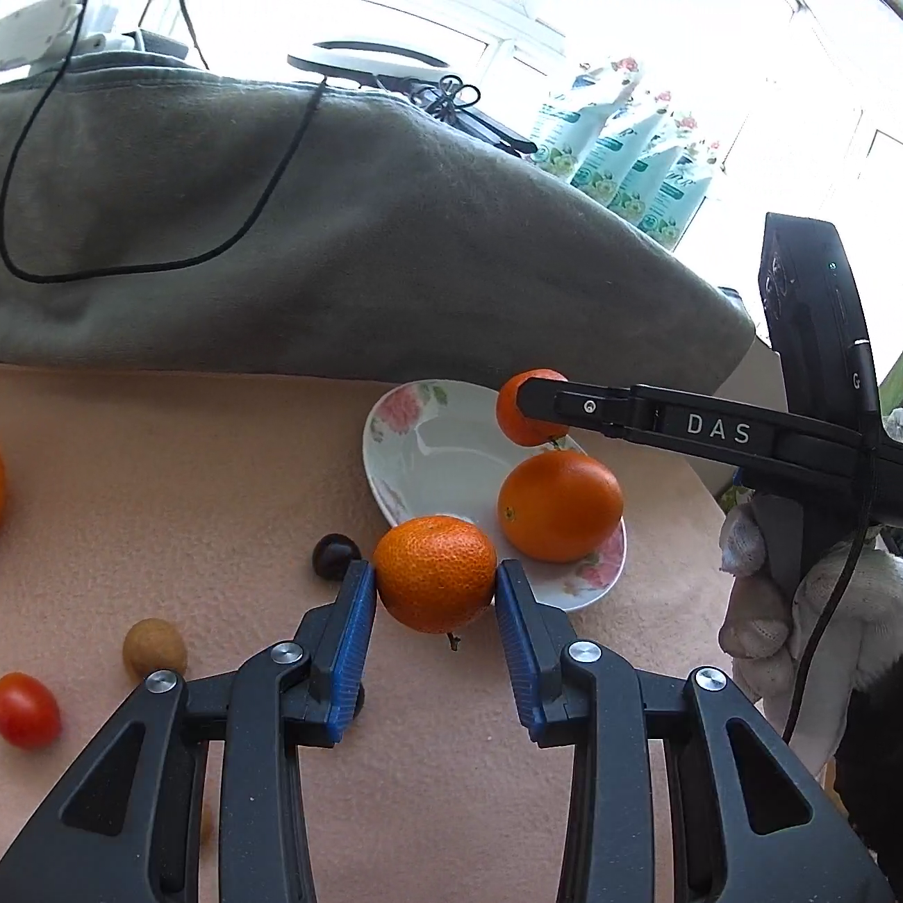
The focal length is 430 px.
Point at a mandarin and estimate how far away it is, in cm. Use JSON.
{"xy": [434, 574], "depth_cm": 10.6}
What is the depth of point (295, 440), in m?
0.243
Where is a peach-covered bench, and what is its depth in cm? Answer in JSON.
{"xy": [165, 487], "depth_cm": 18.6}
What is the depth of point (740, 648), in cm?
12.9
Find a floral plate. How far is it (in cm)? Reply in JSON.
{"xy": [436, 445], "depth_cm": 27.9}
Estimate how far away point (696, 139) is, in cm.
35.5
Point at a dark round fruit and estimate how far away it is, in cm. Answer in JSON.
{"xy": [332, 554], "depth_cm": 18.7}
